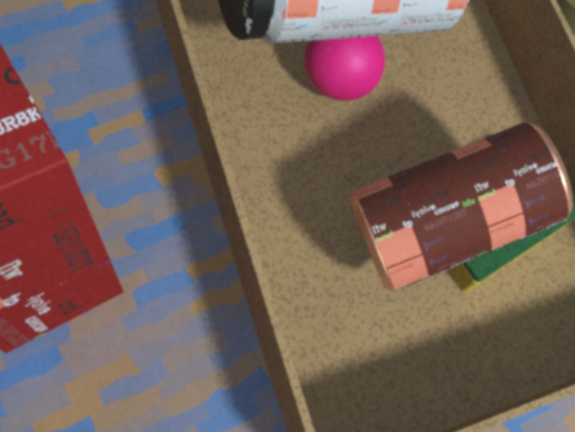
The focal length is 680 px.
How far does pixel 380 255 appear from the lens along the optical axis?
0.381 meters

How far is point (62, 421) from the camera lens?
408 millimetres

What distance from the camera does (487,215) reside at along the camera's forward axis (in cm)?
37.6

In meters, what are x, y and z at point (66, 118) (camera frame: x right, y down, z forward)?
(-0.143, -0.064, 0.476)

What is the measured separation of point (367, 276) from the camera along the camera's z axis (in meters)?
0.454

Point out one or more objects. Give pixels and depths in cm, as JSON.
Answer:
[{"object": "can", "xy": [463, 205], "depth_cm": 37.6}, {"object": "ball", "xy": [345, 66], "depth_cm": 45.4}]

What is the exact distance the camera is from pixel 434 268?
0.392 m

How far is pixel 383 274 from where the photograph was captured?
38.8 centimetres

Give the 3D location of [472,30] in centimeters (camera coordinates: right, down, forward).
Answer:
(14.9, -15.0, 53.8)

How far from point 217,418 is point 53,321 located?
109 mm

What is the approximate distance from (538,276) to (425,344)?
10.0 cm

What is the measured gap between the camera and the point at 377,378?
430mm

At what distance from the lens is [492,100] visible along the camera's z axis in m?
0.516
